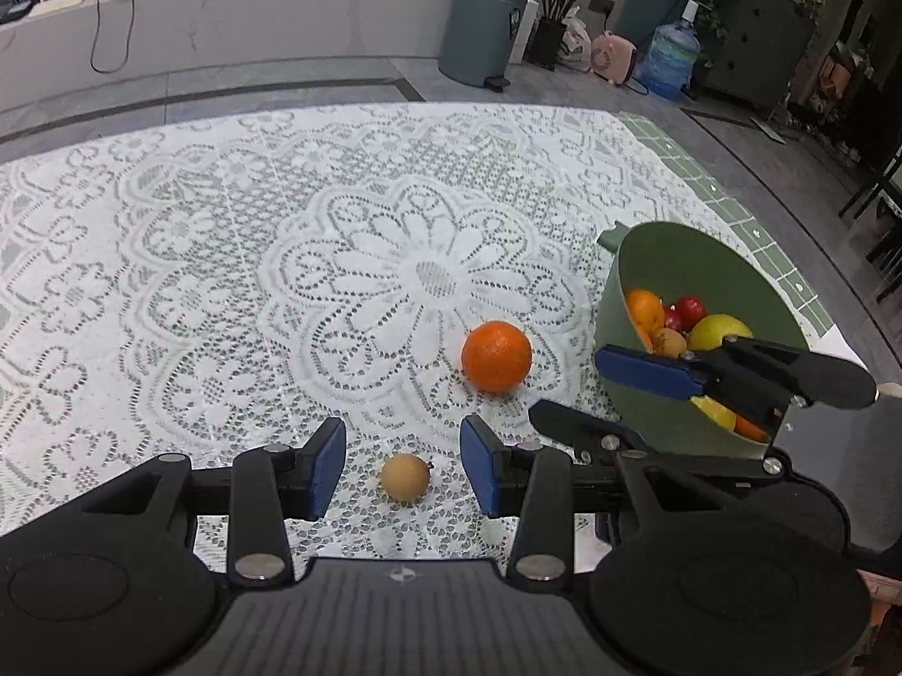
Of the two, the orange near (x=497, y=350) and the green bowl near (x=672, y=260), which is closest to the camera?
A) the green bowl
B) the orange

B)

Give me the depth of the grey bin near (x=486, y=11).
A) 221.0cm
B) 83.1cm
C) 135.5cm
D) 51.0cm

C)

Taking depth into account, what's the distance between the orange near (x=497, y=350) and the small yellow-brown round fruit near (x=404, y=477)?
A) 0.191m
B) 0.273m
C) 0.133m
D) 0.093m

D)

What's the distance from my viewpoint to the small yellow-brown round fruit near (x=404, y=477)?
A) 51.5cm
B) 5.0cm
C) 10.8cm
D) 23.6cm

D)

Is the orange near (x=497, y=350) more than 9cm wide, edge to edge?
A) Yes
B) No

B)

